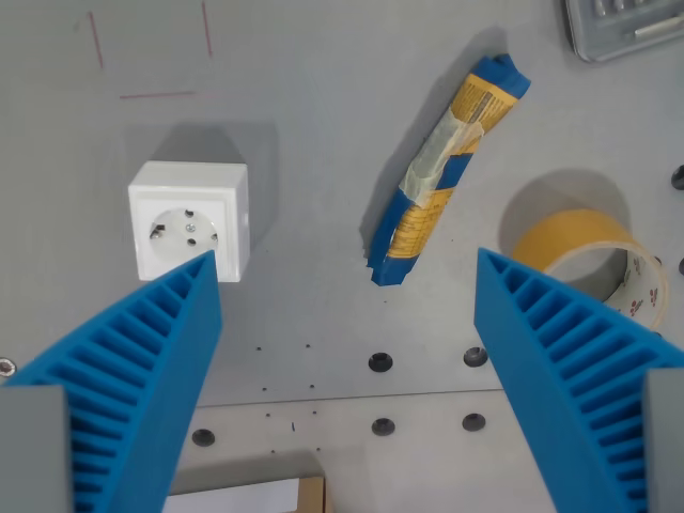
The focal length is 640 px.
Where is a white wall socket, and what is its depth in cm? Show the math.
Pixel: (188, 205)
Edges: (131, 220), (248, 222)
Size in pixels = sqrt((248 - 131)**2 + (222 - 220)**2) = 117 px
Physical size ~ 6.9 cm
Depth = focal length * physical size / size in pixels = 640 * 6.9 / 117 = 37.7 cm
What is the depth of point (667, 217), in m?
0.435
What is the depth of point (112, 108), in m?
0.398
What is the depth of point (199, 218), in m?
0.391
